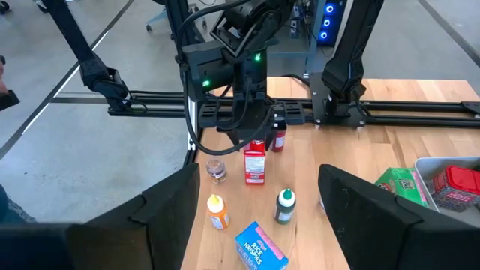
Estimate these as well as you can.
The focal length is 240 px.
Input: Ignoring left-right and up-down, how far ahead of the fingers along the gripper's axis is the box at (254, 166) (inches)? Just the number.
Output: 13.0
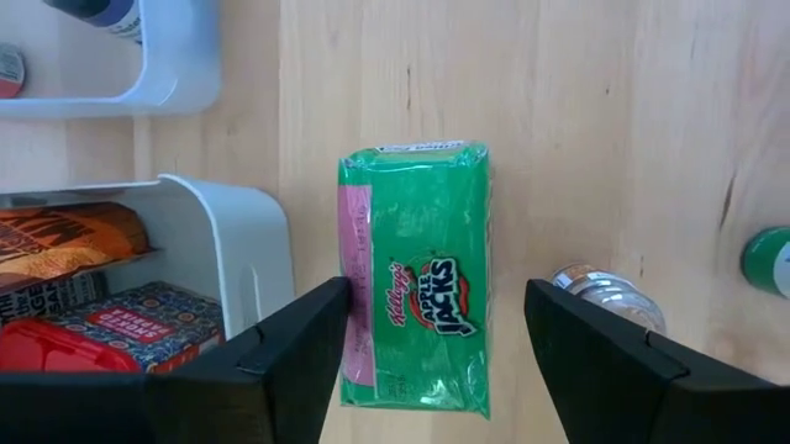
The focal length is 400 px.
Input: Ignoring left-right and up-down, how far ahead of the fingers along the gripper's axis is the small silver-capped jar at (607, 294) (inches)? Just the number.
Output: 2.0
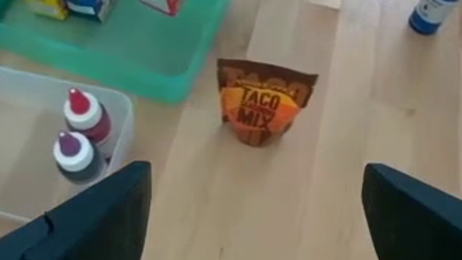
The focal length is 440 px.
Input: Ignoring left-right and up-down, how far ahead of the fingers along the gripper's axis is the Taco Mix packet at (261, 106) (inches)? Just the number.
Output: 10.5
